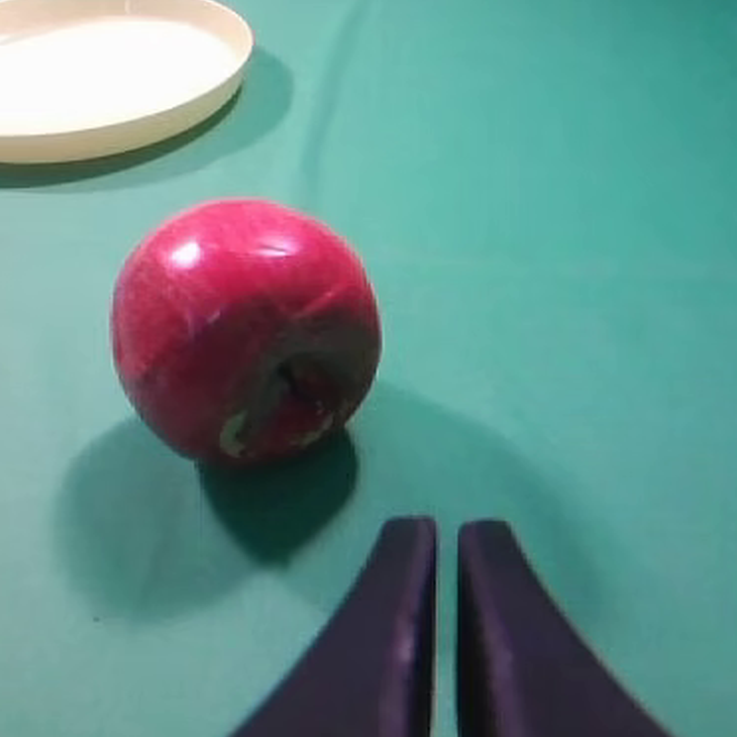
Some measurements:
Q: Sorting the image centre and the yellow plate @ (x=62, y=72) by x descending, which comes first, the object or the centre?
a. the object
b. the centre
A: b.
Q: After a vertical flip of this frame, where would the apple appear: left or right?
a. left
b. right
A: a.
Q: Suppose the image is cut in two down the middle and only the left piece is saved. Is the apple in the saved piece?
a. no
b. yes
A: b.
